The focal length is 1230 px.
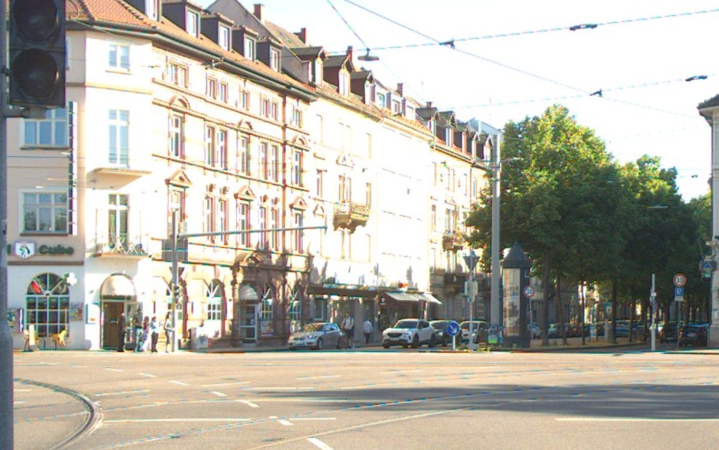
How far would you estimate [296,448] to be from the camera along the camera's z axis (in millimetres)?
12971

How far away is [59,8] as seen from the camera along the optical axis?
21.1 feet

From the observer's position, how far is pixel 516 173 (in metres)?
68.6

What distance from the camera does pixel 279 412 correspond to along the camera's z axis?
678 inches

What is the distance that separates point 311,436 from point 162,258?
47.9 meters

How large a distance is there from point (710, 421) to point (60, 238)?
154ft

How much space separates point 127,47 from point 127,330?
42.4 ft

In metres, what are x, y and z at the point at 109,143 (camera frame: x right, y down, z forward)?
(-11.55, -3.56, 59.71)

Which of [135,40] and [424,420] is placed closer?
[424,420]

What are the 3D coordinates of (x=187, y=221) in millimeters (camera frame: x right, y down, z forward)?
(-8586, -126, 63801)

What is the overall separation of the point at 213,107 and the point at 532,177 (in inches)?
684

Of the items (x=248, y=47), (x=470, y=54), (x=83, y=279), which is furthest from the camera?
(x=248, y=47)

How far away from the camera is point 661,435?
47.1 feet

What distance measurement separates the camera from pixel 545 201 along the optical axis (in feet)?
216

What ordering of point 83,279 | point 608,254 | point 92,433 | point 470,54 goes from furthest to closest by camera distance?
point 608,254, point 83,279, point 470,54, point 92,433

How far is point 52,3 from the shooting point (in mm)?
6404

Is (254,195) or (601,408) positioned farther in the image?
(254,195)

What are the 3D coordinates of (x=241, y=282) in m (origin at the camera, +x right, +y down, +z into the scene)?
(-6.42, 2.98, 68.61)

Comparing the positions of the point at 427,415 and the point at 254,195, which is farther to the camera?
the point at 254,195

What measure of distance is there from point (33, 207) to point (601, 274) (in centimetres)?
3564

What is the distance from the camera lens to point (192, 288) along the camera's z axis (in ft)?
210

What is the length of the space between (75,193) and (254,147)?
14830 mm

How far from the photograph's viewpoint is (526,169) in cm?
6735
